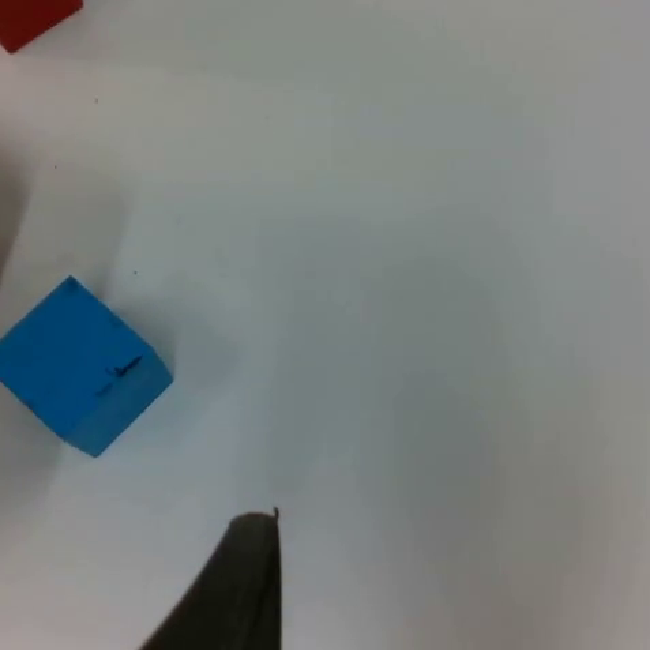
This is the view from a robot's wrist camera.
Query: Can the hand, opened 1.1 inches, get around the blue cube at x=79, y=363?
Result: Nope
